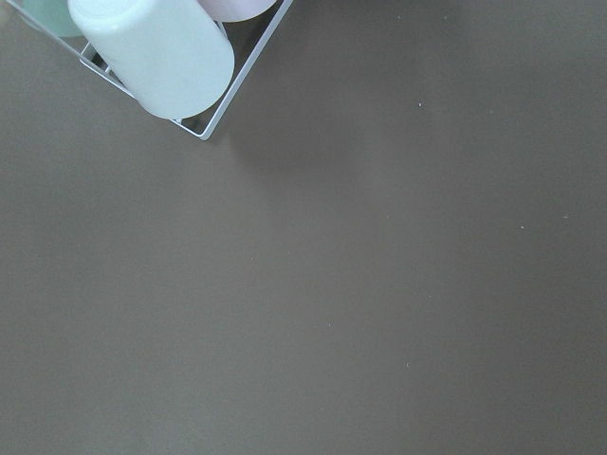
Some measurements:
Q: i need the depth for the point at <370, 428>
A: 37.5 centimetres
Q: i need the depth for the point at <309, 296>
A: 38.0 centimetres
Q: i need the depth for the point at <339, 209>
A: 37.9 centimetres
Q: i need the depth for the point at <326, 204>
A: 38.0 centimetres
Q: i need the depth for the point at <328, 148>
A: 38.1 centimetres
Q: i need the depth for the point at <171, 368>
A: 38.7 centimetres
